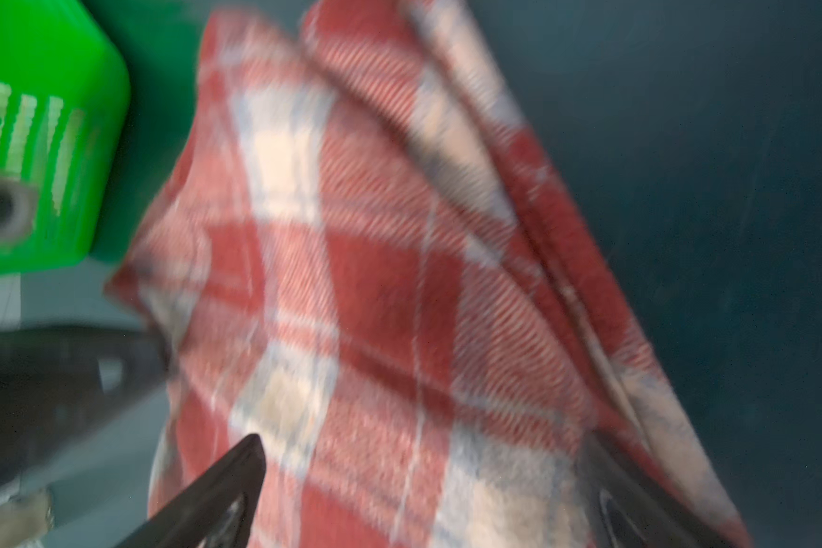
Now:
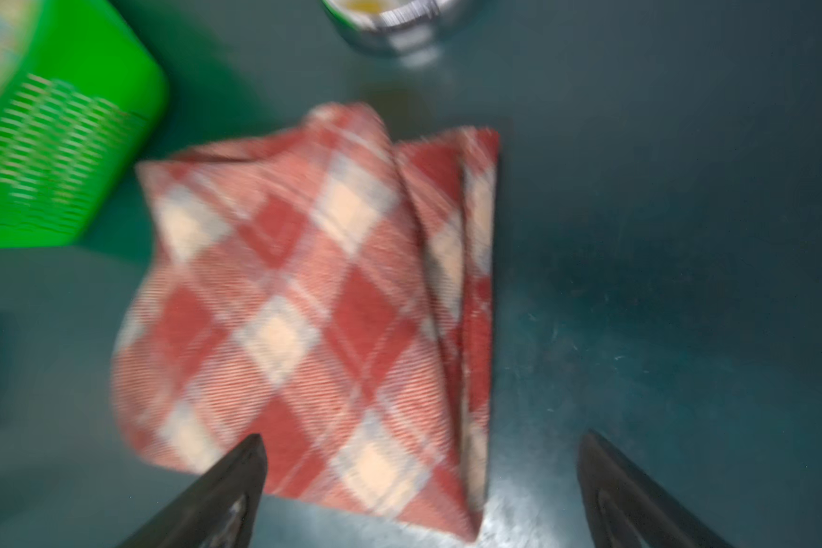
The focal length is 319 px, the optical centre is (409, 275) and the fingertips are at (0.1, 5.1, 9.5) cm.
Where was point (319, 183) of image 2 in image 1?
[239, 162]
